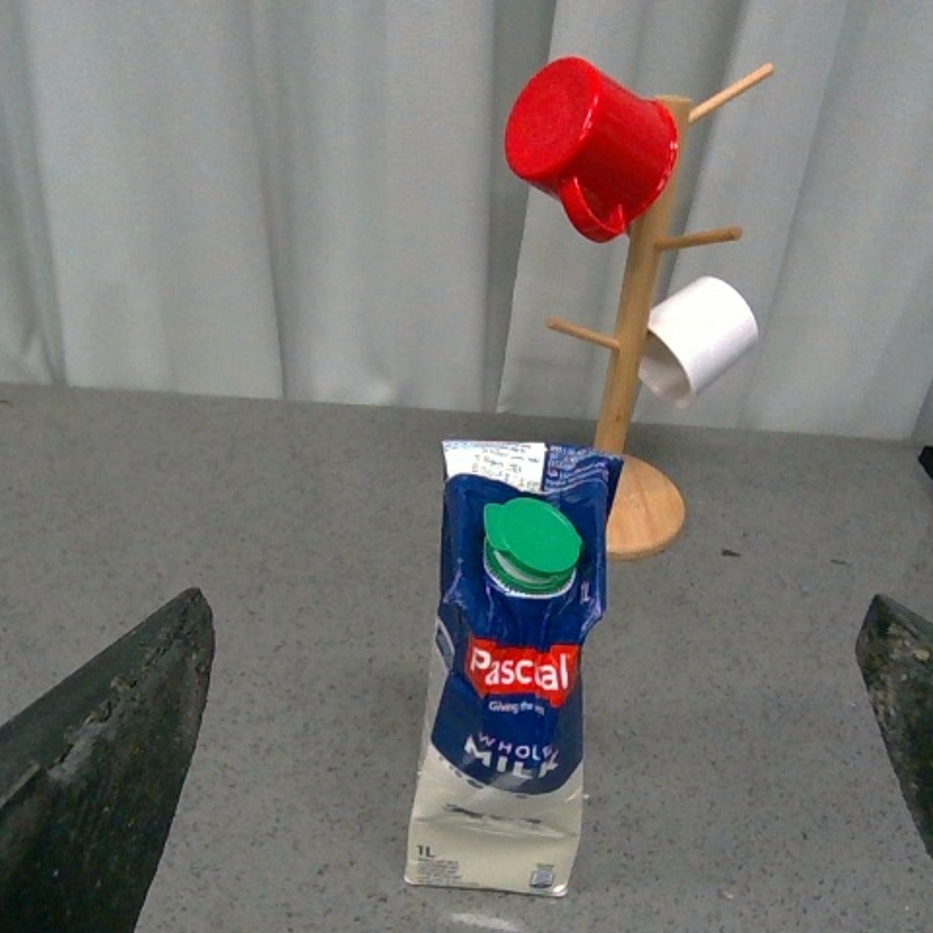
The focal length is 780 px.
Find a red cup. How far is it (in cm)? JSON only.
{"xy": [589, 144], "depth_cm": 39.0}
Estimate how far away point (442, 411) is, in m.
0.714
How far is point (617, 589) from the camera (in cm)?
52.4
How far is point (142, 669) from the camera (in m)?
0.081
